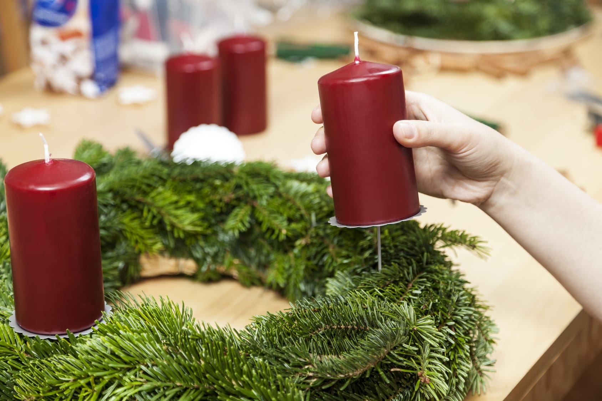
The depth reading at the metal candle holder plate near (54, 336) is 65cm.
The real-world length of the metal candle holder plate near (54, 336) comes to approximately 6cm.
